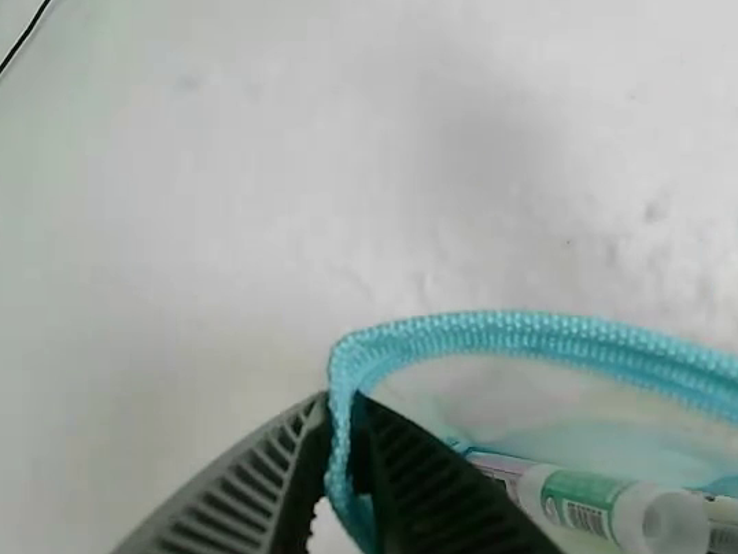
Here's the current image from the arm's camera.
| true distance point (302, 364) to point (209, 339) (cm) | 4.7 |
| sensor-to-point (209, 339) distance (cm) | 29.6 |
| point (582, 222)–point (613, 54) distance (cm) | 8.2 |
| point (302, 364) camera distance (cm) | 28.7 |
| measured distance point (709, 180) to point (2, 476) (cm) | 35.4 |
